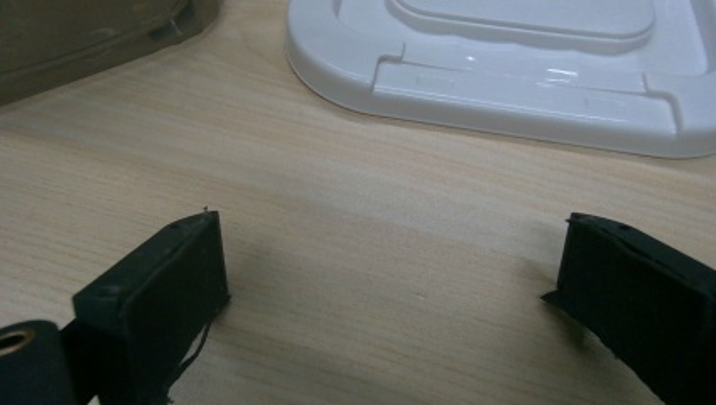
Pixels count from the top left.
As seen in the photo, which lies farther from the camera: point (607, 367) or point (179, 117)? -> Point (179, 117).
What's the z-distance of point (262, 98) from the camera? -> 0.130m.
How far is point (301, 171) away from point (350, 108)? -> 0.028m.
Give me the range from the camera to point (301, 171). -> 0.116m.
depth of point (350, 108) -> 0.125m.
